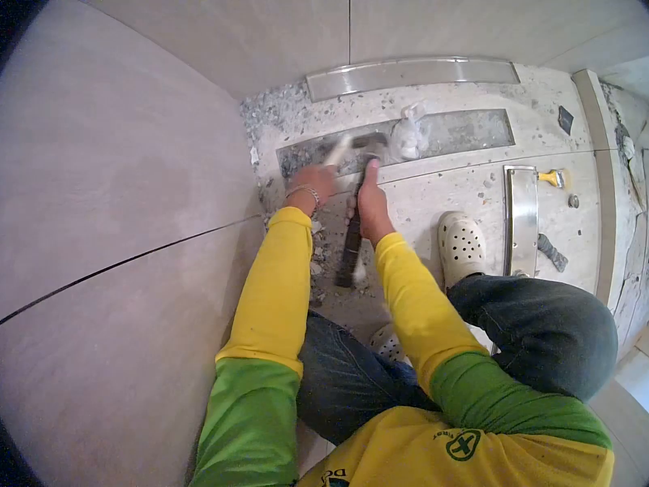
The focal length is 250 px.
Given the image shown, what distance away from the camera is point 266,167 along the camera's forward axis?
557 millimetres

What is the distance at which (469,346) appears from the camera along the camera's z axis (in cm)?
26.5

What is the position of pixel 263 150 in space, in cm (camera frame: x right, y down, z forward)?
(-14.6, -21.6, 54.9)

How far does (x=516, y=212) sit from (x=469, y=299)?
0.291m

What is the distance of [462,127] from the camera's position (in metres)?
0.522

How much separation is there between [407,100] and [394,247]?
1.194 feet

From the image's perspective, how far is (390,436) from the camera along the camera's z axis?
0.208 m

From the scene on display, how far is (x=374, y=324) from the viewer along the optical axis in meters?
0.604

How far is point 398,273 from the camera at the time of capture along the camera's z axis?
14.58 inches

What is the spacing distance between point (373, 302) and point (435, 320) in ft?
0.937

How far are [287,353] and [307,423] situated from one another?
11.0cm

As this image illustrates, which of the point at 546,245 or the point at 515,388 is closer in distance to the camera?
the point at 515,388

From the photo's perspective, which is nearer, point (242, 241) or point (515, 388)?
point (515, 388)

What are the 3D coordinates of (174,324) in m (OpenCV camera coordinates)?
(-0.156, 0.081, 0.214)

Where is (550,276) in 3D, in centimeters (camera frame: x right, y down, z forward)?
(68.8, 10.0, 53.0)

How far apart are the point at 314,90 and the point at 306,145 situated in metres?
0.136

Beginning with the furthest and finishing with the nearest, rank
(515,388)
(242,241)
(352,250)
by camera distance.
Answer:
(352,250) > (242,241) > (515,388)

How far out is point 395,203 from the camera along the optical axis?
1.805 feet

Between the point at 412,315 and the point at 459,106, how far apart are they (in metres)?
0.508

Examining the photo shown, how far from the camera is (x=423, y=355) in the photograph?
0.986 ft

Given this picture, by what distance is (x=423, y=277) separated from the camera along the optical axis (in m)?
0.359

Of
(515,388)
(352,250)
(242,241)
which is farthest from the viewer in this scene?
(352,250)
